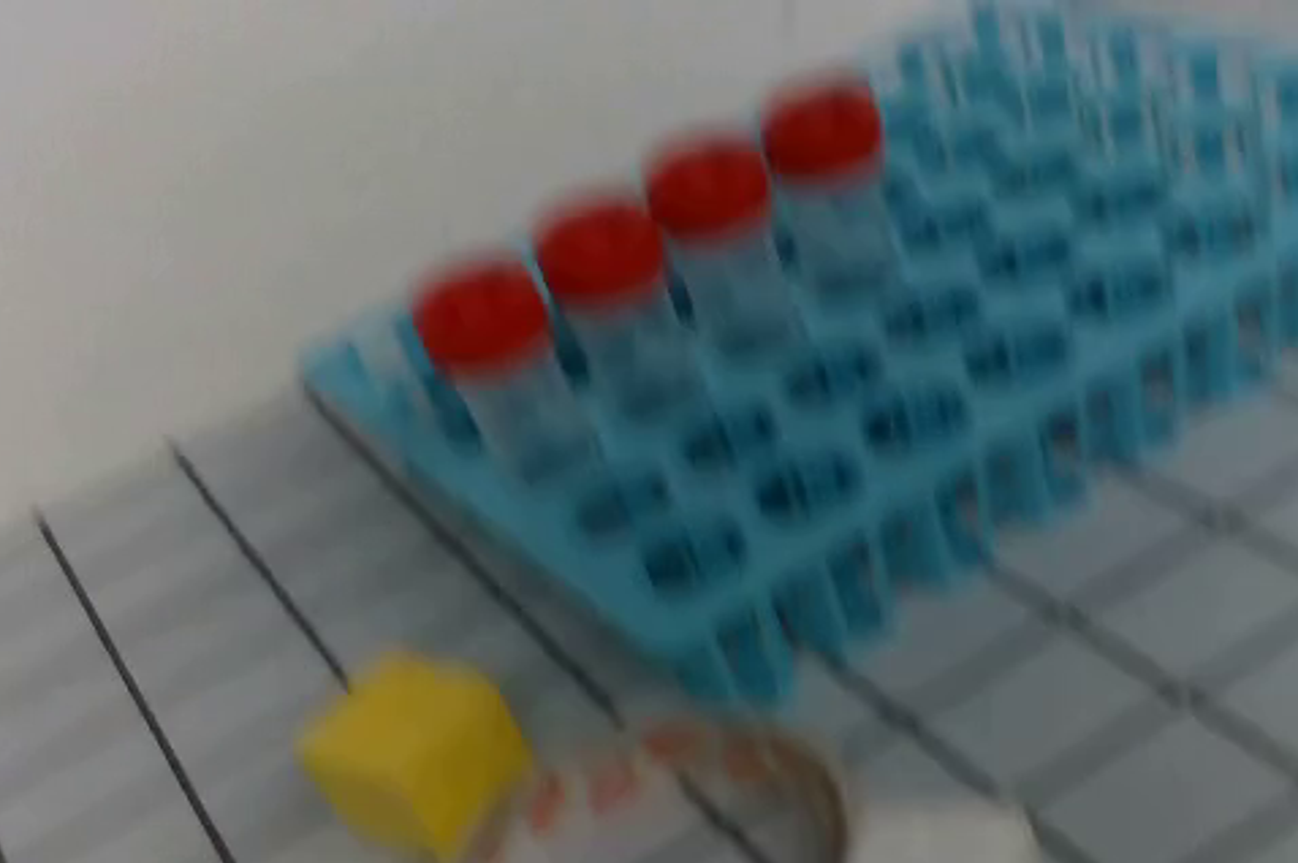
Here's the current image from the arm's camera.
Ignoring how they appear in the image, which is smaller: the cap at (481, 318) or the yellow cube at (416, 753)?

cap

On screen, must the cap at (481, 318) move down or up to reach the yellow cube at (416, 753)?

down

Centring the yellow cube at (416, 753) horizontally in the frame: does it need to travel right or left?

right

